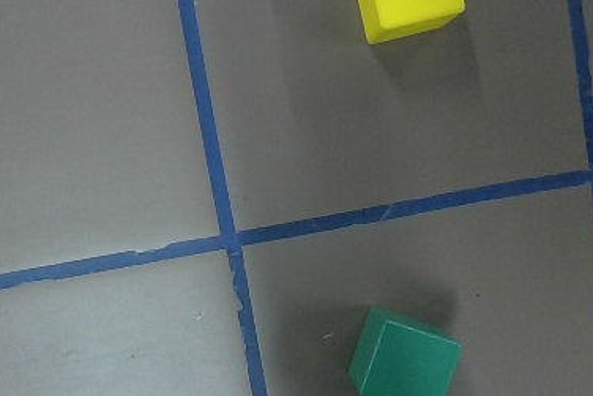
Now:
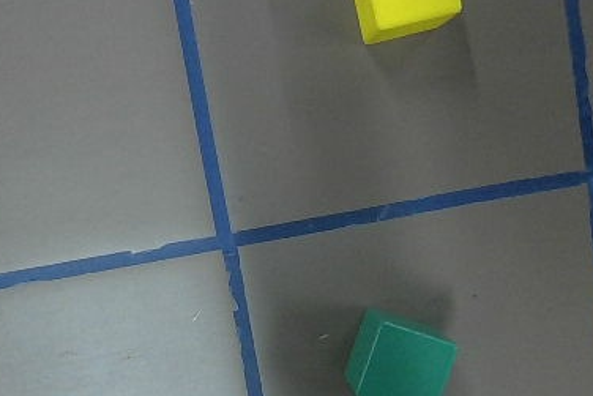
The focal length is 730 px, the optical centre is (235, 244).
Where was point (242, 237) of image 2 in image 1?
[245, 236]
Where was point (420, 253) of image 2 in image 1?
[423, 252]
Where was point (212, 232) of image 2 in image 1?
[216, 232]
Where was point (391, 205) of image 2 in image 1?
[395, 205]
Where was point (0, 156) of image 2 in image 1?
[5, 157]
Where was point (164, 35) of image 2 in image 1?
[168, 35]
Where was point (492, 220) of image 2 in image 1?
[496, 219]
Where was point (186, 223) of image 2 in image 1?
[191, 222]
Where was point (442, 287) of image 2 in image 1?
[445, 287]
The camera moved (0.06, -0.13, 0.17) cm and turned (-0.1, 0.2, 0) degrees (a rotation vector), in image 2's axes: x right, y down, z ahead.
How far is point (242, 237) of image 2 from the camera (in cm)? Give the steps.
In image 1: (245, 236)
Lens distortion: small
Without the rotation = (245, 236) rotated by (0.1, -0.2, 0) degrees = (242, 235)
Shift in y = 235 − 237 = -2 px, too small to triangulate
Depth ≈ 47.6 cm
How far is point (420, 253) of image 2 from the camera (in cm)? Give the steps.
In image 1: (423, 252)
Lens distortion: small
Without the rotation = (423, 252) rotated by (0.1, -0.2, 0) degrees = (420, 251)
Shift in y = 251 − 253 = -2 px, too small to triangulate
Depth ≈ 47.7 cm
